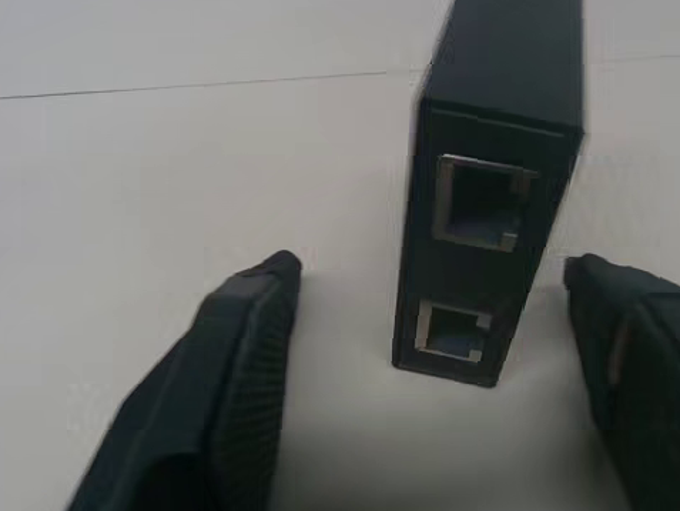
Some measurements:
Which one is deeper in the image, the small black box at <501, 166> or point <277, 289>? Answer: Point <277, 289>
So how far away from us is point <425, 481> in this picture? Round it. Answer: Around 9 cm
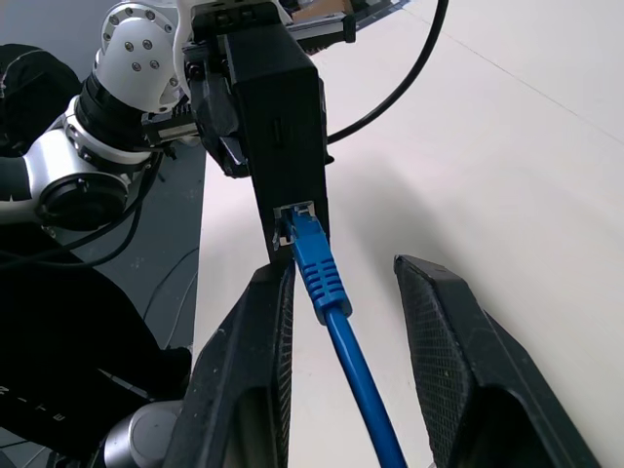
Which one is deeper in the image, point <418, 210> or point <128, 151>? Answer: Point <418, 210>
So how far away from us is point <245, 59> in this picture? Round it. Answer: Around 12 cm
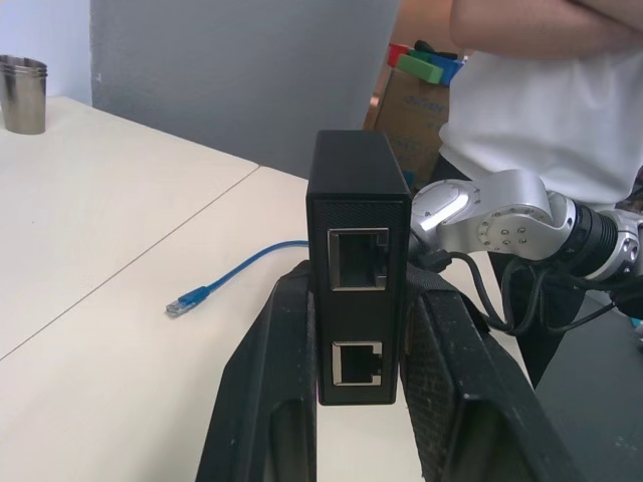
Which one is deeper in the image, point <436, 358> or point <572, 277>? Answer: Point <572, 277>
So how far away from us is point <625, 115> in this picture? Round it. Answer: Around 54 cm
